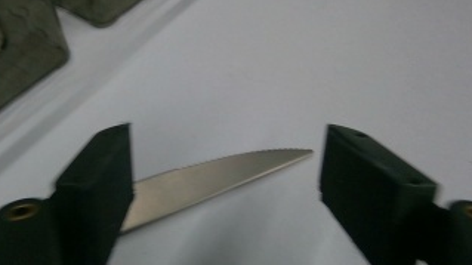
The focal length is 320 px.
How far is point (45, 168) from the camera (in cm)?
16.1
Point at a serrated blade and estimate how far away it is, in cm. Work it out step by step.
Position in the image: (212, 176)
Endpoints: (205, 161), (219, 194)
Apparent span = √((219 − 205)² + (194 − 161)²) = 36 px
Real span ≈ 1.9 cm
Depth = focal length × real span / apparent span = 320 × 1.9 / 36 = 16.9 cm
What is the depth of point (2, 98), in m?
0.173
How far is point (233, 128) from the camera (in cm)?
18.1
